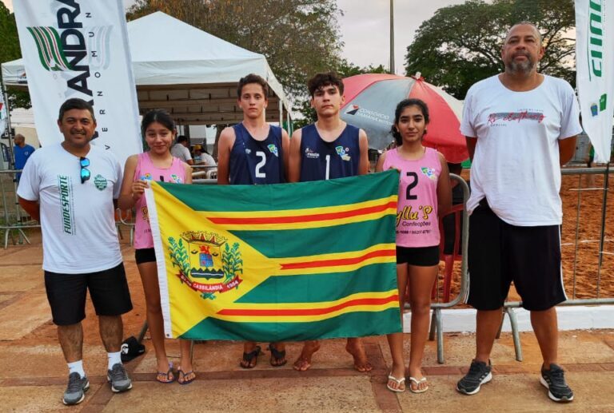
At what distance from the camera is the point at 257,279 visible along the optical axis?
3.10 m

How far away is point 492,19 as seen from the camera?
36906mm

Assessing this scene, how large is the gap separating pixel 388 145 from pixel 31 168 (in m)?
4.43

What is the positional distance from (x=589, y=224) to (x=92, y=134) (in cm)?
939

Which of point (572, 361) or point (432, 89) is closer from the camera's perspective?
point (572, 361)

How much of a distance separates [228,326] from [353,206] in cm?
118

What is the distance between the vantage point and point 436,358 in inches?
139

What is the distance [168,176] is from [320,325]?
148 centimetres

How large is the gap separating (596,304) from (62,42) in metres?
5.26

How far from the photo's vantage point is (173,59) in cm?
758

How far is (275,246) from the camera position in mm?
3084

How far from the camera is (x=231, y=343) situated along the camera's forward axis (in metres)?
3.94

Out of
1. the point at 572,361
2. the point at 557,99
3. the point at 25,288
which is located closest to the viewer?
the point at 557,99

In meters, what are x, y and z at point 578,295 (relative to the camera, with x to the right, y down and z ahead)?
(2.92, 0.96, 4.89)

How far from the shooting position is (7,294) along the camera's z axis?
550 cm

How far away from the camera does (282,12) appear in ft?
67.5

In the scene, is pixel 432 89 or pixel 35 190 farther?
pixel 432 89

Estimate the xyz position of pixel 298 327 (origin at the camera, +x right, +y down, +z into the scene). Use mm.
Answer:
(-57, 815, 3064)

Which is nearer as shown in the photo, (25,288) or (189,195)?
(189,195)

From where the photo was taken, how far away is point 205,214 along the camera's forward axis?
3.08 metres

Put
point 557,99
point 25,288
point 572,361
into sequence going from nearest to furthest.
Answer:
1. point 557,99
2. point 572,361
3. point 25,288

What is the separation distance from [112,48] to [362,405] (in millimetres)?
3563

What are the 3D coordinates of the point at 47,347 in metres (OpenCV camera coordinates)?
(-2.25, 1.23, 3.93)
